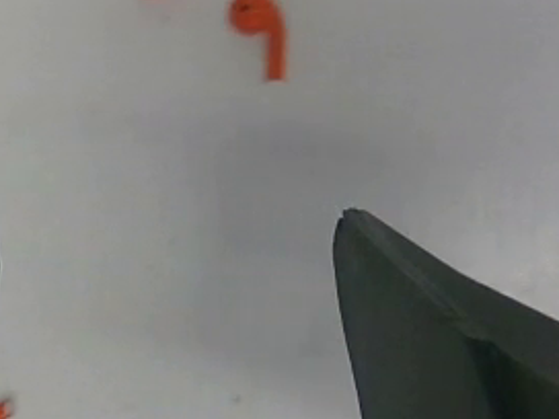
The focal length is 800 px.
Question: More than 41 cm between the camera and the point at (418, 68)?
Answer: No.

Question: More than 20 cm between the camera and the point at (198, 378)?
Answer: Yes.

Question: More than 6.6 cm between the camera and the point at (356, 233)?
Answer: Yes.

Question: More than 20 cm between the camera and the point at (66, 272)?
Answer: Yes.

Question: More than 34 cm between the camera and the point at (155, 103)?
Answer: No.

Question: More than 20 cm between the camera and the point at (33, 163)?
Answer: Yes.

